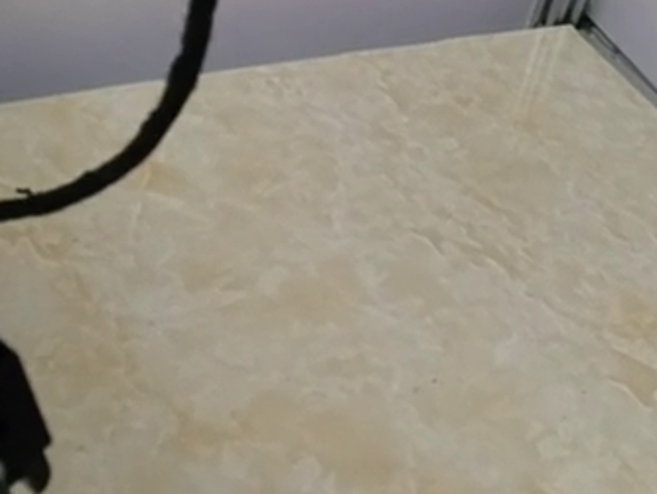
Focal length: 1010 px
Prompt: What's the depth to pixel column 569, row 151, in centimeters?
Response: I'd estimate 70.8 centimeters.

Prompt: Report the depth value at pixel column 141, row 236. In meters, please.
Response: It's about 0.582 meters away.

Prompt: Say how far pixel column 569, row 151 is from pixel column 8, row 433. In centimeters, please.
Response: Roughly 57.5 centimeters in a straight line.

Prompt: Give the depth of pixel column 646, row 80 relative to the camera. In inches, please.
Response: Close to 32.6 inches.

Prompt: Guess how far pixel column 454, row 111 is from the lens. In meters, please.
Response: Close to 0.719 meters.

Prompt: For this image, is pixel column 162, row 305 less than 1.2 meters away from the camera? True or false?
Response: True

